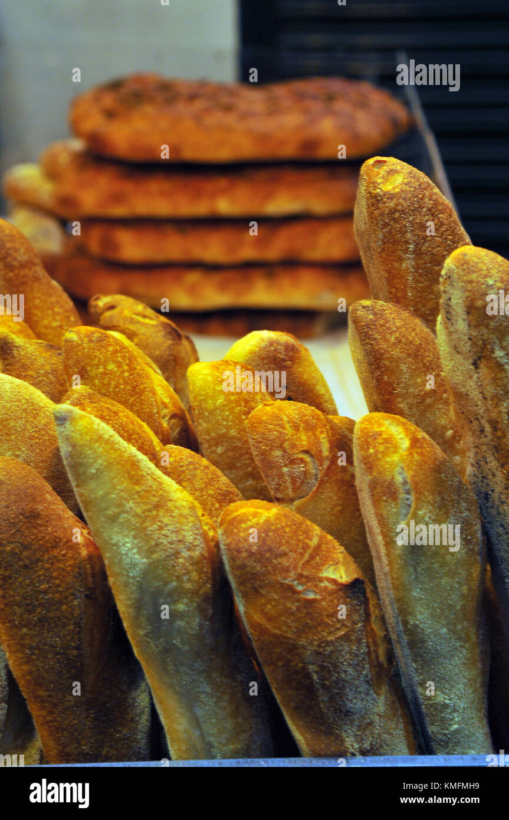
**Question:** Note to self: check how much farther the flatbread at 236,118 is from the camera than the crusty baguette at 170,580.
**Answer:** 60.1 cm

**Question:** Which has the larger depth value, point 155,282 or point 465,269?
**Answer:** point 155,282

**Question:** Camera-wise, point 271,417 or point 224,129, which is closer?
**Answer:** point 271,417

**Question:** Find the distance between the flatbread at 236,118 and the crusty baguette at 170,580.
**Answer:** 73.2 cm

